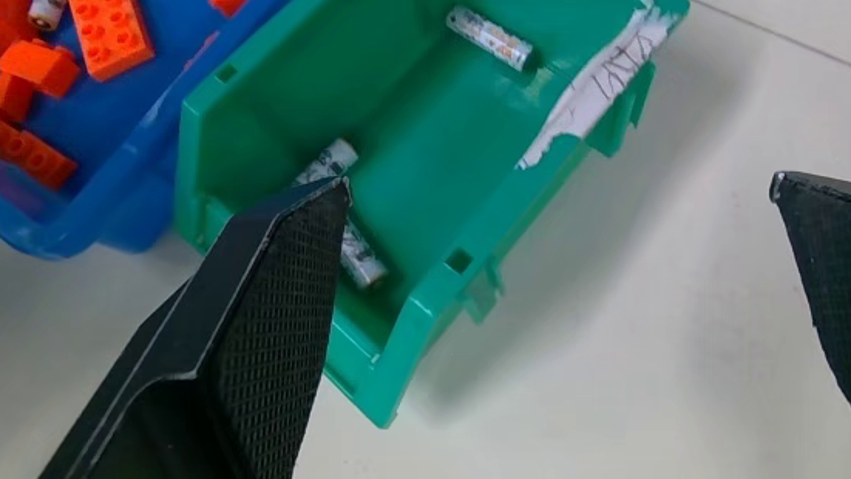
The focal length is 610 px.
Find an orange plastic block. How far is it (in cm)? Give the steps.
Location: (115, 42)
Edge pixels: (78, 34), (140, 13)
Span in the image = √((140 − 78)² + (34 − 13)²) = 65 px
Physical span ≈ 3.1 cm
Distance = focal length × physical span / span in the image = 610 × 3.1 / 65 = 29.1 cm
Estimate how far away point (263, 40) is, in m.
0.22
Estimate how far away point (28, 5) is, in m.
0.32
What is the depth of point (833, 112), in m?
0.28
